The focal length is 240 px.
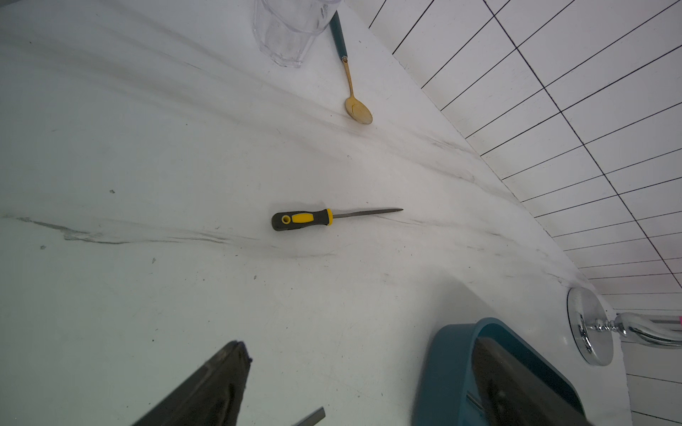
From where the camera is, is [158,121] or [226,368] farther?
[158,121]

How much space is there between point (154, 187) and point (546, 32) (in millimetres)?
505

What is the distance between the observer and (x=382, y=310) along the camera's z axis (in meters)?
0.27

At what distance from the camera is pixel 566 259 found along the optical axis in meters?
0.58

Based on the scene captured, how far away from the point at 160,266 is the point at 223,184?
0.251ft

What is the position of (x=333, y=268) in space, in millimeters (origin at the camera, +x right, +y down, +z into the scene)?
(-18, 54, 250)

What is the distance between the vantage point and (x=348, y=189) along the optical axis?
28.8 centimetres

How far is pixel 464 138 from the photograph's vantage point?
18.93 inches

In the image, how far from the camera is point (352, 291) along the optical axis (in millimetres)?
254

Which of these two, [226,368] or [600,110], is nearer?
[226,368]

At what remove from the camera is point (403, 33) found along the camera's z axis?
402 mm

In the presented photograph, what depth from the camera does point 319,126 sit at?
0.29 meters

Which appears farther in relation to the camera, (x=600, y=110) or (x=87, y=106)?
(x=600, y=110)

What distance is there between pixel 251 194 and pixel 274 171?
3.3cm

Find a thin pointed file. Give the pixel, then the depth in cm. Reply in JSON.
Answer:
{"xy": [324, 218], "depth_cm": 24.6}

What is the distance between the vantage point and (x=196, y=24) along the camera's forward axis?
0.24 meters

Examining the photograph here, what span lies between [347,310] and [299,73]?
0.27 meters

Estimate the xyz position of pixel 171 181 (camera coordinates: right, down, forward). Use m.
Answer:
(-0.145, -0.024, 0.194)
